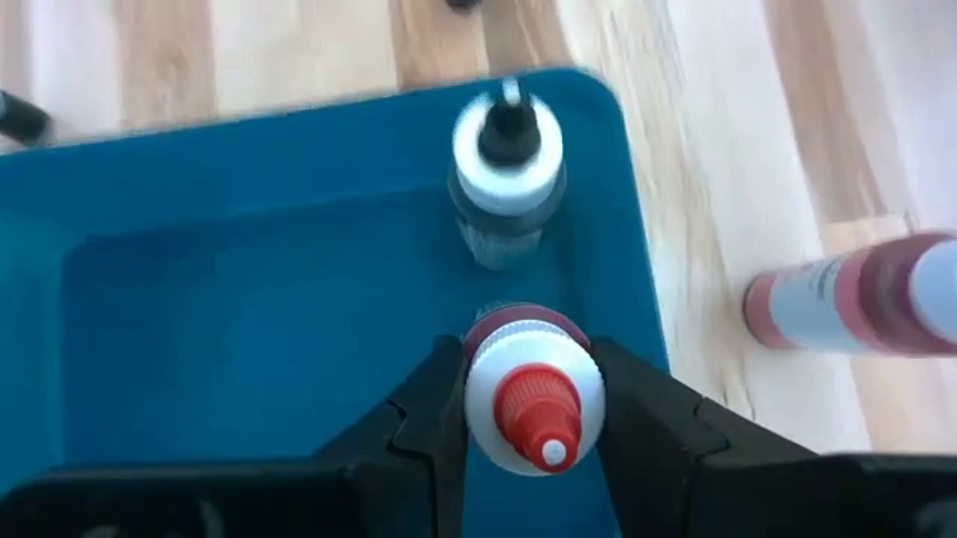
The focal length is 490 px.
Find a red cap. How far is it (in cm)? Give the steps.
Pixel: (536, 395)
Edge pixels: (495, 417), (579, 417)
Size in the image = 579 - 495 = 84 px
Physical size: about 1.4 cm
Depth = focal length * physical size / size in the image = 490 * 1.4 / 84 = 8.2 cm
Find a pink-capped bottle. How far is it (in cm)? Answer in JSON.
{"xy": [865, 301], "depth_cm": 13.9}
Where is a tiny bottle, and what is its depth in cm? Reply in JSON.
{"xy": [506, 181], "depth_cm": 11.7}
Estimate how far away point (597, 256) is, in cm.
18.6
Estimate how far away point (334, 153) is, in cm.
18.3
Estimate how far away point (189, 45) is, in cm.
23.3
